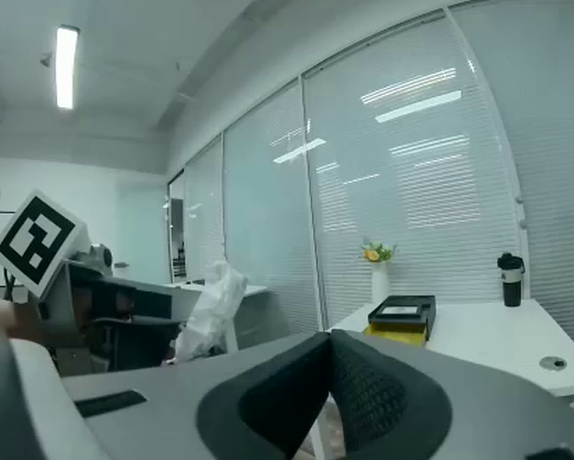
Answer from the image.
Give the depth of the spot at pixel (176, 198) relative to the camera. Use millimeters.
About 3308mm
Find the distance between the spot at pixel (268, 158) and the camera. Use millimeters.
About 1620mm
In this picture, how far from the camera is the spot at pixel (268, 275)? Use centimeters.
About 160.4cm
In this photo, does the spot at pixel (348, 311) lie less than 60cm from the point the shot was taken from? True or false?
False
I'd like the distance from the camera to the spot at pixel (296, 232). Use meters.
About 1.401m
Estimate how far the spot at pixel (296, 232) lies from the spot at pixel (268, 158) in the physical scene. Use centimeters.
About 64.8cm
